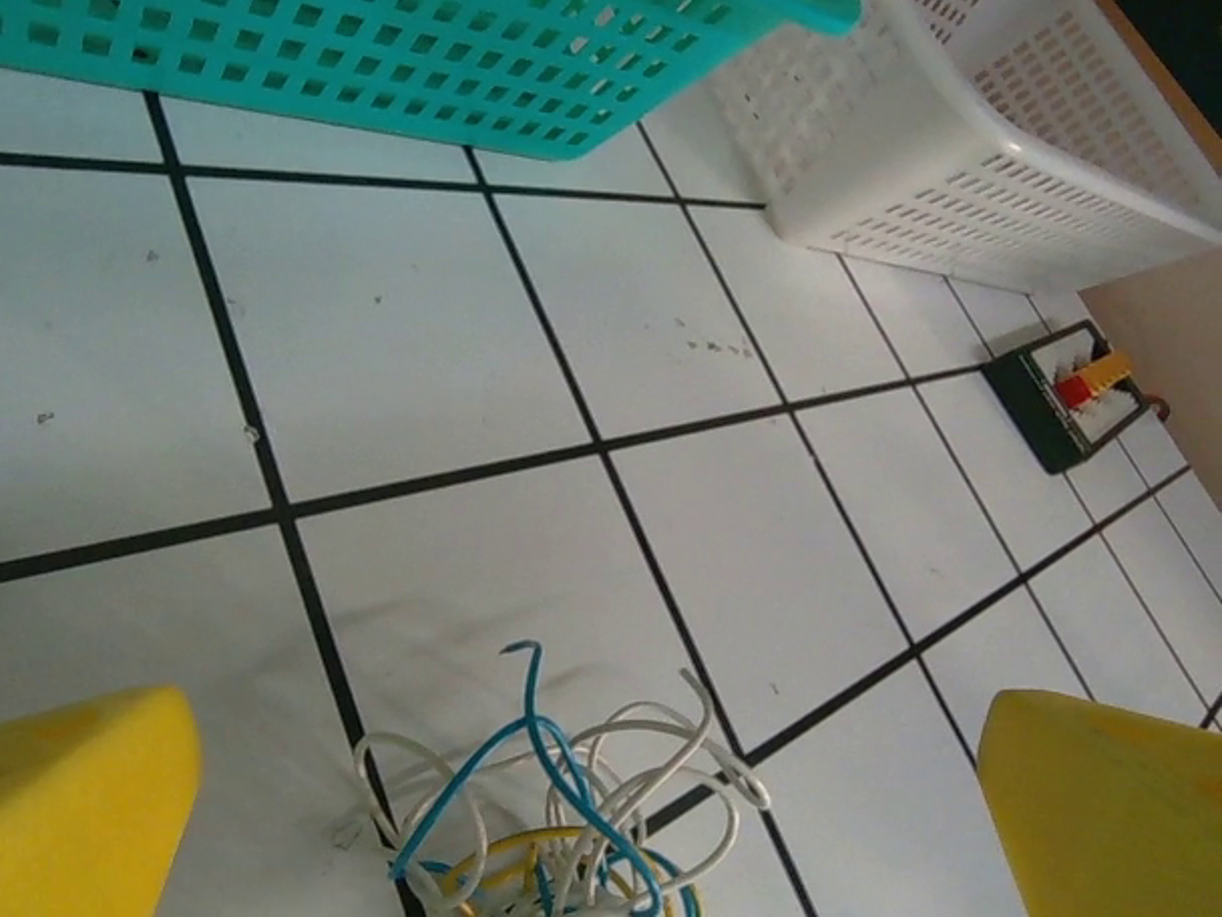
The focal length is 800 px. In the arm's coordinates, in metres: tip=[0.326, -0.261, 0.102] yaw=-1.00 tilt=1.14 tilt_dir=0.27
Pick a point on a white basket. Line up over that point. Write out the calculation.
White basket: pixel (983, 137)
Going straight down, the gripper lands at: (331, 826)
Offset right in the image ≈ 0.158 m
Offset up in the image ≈ 0.216 m
Image right, in the arm's axes = (cos(yaw), sin(yaw)) = (cos(-1.00), sin(-1.00)) = (0.540, -0.841)
Image up, in the arm's axes = (-sin(yaw), cos(yaw)) = (0.841, 0.540)
Move = offset right × image right + offset up × image up = 0.158 × (0.540, -0.841) + 0.216 × (0.841, 0.540) = (0.267, -0.016) m
Goal = tip + move = (0.326, -0.261) + (0.267, -0.016) = (0.593, -0.277) m
Length of the move = √(0.267² + (-0.016)²) = 0.267 m
Lined up to begin with (within 0.02 m)? 0.267 ≥ 0.02, so no
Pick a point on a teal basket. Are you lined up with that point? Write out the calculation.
Teal basket: pixel (531, 53)
Going straight down, the gripper lands at: (331, 826)
Offset right in the image ≈ 0.004 m
Offset up in the image ≈ 0.193 m
Image right, in the arm's axes = (cos(yaw), sin(yaw)) = (cos(-1.00), sin(-1.00)) = (0.540, -0.841)
Image up, in the arm's axes = (-sin(yaw), cos(yaw)) = (0.841, 0.540)
Move = offset right × image right + offset up × image up = 0.004 × (0.540, -0.841) + 0.193 × (0.841, 0.540) = (0.164, 0.101) m
Goal = tip + move = (0.326, -0.261) + (0.164, 0.101) = (0.490, -0.160) m
Length of the move = √(0.164² + 0.101²) = 0.193 m
Lined up (within 0.02 m)? 0.193 ≥ 0.02, so no
